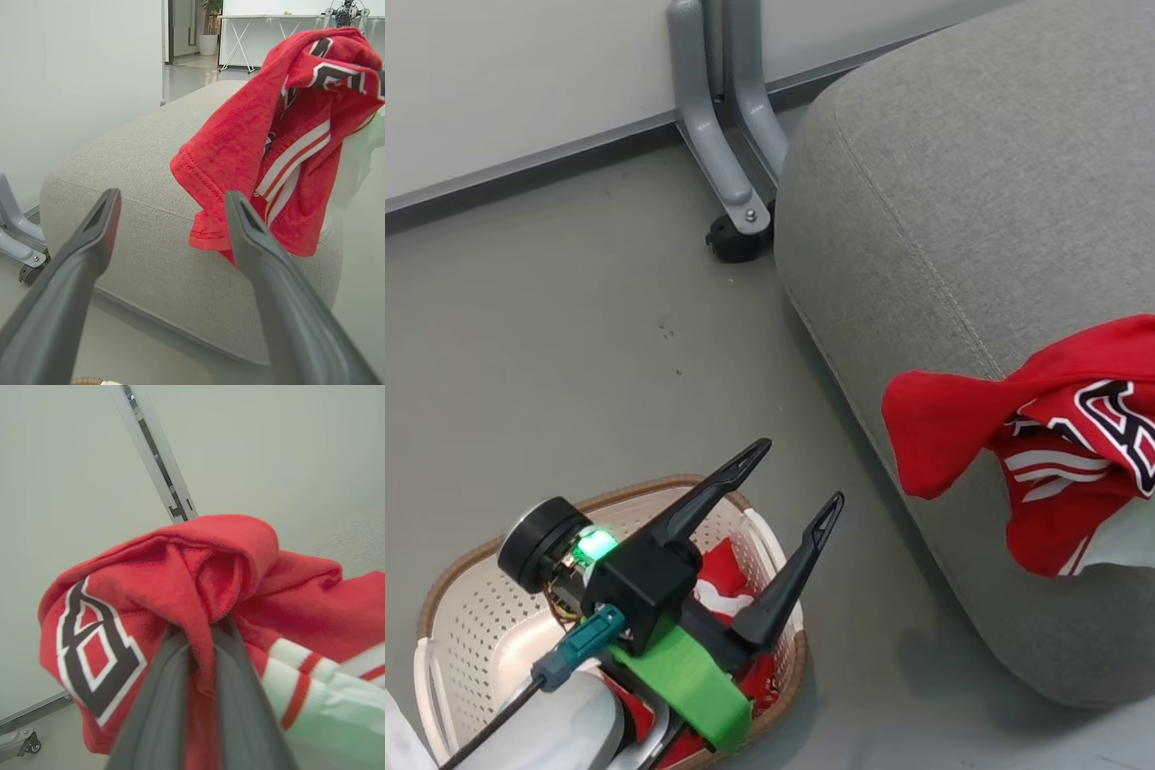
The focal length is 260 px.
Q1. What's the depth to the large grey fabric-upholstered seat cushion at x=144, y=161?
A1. Close to 46.8 centimeters.

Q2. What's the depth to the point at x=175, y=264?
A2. Close to 38.7 centimeters.

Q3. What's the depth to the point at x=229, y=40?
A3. Close to 361.5 centimeters.

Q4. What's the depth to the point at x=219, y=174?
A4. Close to 16.5 centimeters.

